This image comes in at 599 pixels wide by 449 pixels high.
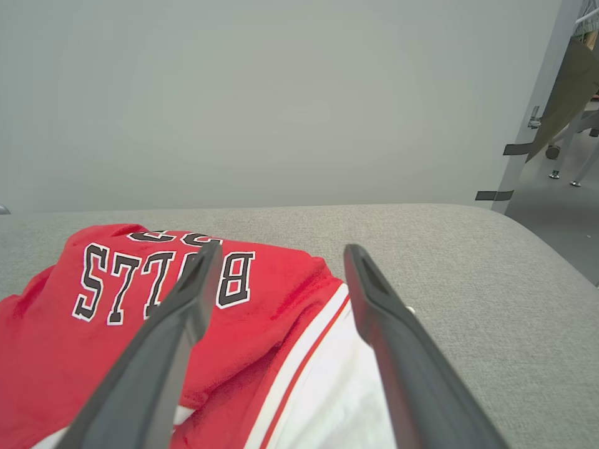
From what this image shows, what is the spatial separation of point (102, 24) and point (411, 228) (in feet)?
1.947

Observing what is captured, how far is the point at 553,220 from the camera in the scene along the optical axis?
114.1 centimetres

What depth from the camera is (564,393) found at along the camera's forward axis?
21.8 cm

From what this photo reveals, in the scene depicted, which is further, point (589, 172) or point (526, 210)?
point (589, 172)

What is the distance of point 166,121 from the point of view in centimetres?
57.1

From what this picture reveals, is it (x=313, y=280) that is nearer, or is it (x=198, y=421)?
(x=198, y=421)

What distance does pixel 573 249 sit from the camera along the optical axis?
0.988m

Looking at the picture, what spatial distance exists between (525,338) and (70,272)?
384 millimetres

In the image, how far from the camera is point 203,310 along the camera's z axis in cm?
8.2

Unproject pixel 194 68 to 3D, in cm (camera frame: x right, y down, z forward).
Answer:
(-18.3, -27.3, 51.6)

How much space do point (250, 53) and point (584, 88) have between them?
0.870 metres

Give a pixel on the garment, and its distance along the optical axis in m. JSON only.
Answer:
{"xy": [136, 312], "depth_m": 0.221}

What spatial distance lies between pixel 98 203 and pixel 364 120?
24.66 inches

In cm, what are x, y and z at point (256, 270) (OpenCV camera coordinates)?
(-3.7, 4.0, 26.2)

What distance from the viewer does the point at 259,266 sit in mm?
266

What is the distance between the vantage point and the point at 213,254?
0.316 feet

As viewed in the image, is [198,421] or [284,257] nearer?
[198,421]

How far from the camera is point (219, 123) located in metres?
0.569
